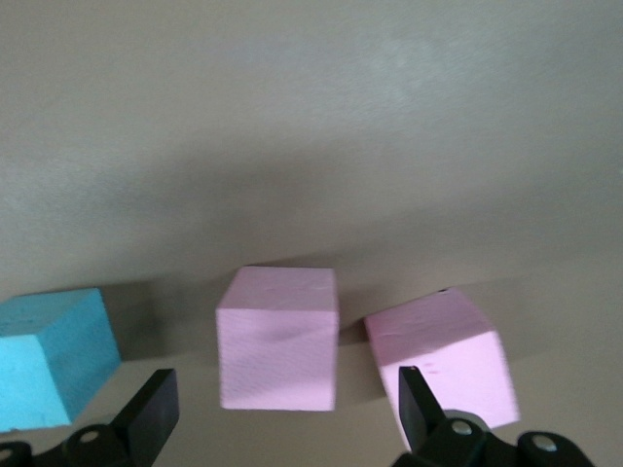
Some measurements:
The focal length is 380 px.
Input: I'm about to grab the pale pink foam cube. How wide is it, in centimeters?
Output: 6.1
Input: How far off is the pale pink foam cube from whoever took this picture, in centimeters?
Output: 18.8
